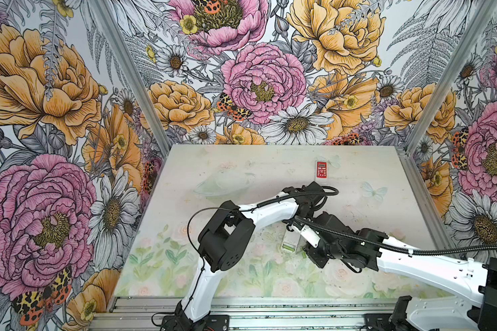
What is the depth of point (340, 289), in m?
0.833
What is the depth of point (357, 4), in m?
0.812
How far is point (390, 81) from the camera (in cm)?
100.9
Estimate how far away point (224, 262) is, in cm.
52.8
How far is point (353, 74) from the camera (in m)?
0.991
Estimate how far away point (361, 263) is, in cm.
55.6
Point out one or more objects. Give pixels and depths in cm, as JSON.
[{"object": "red white remote control", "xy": [321, 166], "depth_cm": 115.3}]
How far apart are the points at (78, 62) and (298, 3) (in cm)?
67.3
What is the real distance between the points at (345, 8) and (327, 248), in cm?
74.9
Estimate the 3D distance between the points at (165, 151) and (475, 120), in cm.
128.8
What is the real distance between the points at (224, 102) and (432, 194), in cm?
98.5
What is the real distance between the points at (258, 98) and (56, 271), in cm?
84.9
